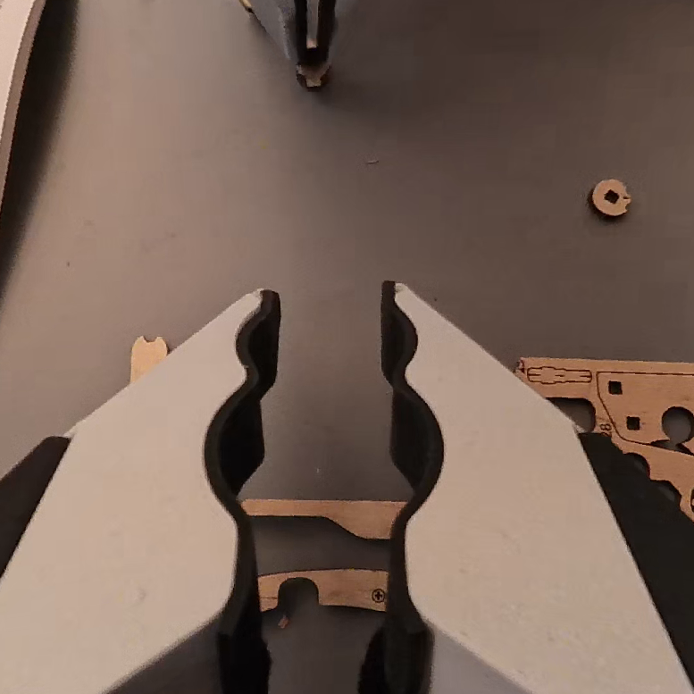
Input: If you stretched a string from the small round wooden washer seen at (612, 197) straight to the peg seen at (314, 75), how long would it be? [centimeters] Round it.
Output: Just about 9cm.
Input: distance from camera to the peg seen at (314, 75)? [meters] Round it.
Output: About 0.20m.
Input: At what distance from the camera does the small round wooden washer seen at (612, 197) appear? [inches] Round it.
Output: I'd estimate 8in.
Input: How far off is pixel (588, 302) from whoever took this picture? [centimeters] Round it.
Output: Somewhere near 19cm.
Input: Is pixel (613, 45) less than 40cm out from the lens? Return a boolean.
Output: true
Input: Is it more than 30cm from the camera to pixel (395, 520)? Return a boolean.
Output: false
